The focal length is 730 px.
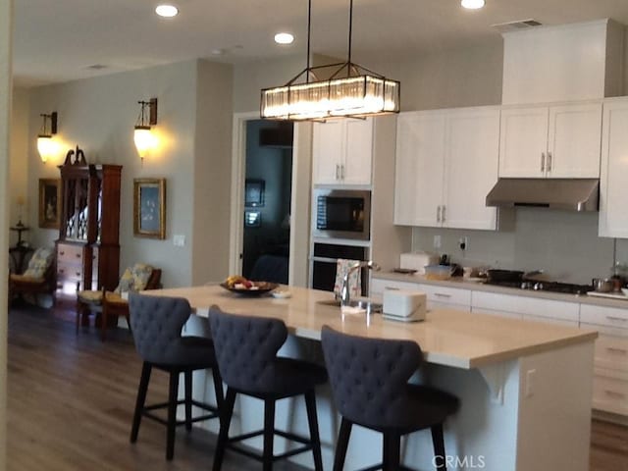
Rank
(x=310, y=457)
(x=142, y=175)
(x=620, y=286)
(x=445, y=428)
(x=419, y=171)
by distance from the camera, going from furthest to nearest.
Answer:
(x=142, y=175), (x=419, y=171), (x=620, y=286), (x=310, y=457), (x=445, y=428)

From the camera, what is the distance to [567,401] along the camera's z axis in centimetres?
334

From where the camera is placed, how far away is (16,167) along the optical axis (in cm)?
984

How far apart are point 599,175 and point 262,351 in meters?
3.14

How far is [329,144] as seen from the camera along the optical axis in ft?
21.8

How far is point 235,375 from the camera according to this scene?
3.55 meters

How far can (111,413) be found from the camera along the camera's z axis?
502 cm

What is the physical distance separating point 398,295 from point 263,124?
21.9 ft

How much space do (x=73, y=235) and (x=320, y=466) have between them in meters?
5.74

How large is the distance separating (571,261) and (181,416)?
3.24 m

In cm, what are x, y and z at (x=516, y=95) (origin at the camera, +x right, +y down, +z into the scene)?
(161, -111, 580)

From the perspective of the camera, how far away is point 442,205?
6.24 m

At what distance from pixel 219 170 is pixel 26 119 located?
385 centimetres

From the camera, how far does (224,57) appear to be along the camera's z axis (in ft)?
23.7

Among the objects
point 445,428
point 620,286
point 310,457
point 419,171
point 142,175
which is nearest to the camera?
point 445,428

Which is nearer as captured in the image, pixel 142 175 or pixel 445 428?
pixel 445 428

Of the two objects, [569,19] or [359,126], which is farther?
[359,126]

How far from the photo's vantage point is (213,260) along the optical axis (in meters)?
7.61

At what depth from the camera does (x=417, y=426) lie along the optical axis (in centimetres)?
300

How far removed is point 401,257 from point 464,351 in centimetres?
370

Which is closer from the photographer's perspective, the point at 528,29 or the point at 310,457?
the point at 310,457

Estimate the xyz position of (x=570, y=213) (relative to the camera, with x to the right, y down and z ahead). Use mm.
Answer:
(2044, -176, 5828)

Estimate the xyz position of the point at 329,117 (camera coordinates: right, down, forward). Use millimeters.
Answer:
(91, -706, 4371)
